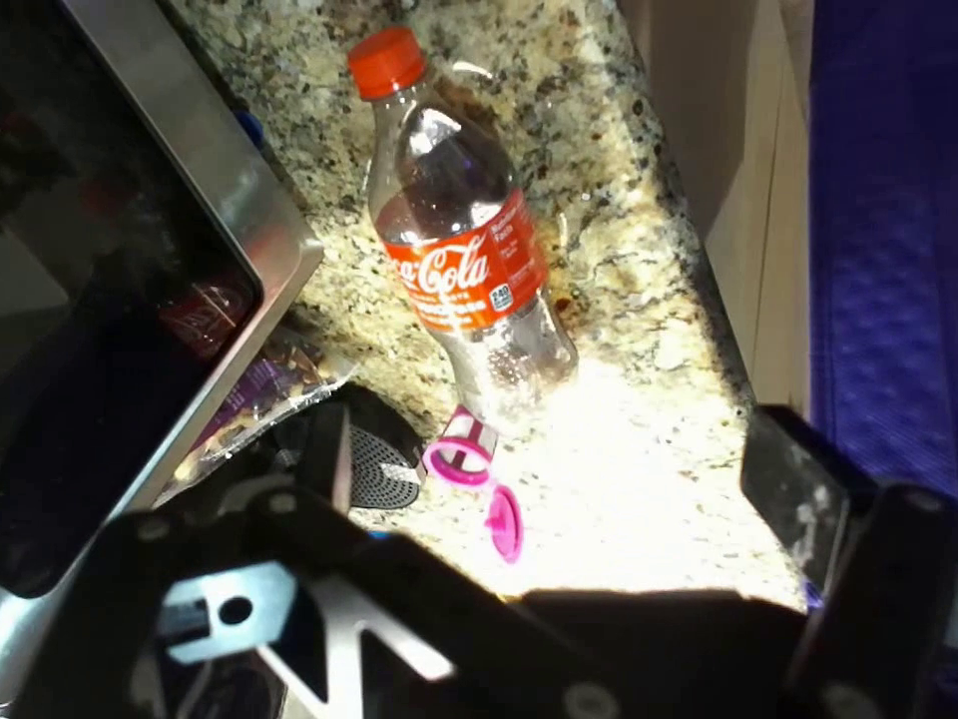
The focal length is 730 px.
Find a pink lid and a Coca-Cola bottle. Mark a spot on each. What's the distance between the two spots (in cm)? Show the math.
Pink lid: at (507, 523), depth ≈ 47.5 cm
Coca-Cola bottle: at (463, 244), depth ≈ 32.2 cm
Gap in the image plane ≈ 16.2 cm
Depth gap = 47.5 - 32.2 = 15.3 cm
Total distance = sqrt(gap in the image plane^2 + depth gap^2) = sqrt(16.2^2 + 15.3^2) = 22.3 cm
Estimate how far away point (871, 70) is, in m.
0.351
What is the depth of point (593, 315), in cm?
41.6
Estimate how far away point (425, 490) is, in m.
0.632
